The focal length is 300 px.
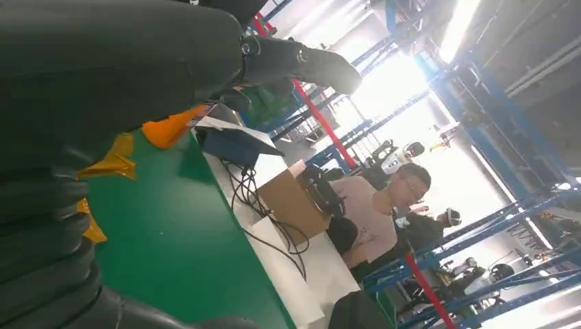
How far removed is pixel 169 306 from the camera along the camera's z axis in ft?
1.33

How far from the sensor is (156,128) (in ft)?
1.94

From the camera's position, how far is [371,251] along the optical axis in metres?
1.41

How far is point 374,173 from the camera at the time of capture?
3.98 metres

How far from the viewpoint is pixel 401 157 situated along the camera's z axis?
12.699 ft

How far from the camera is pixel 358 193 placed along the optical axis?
4.869ft

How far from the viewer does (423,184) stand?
137.2cm

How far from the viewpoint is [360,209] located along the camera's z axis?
145.1cm

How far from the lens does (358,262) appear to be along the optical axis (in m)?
1.42
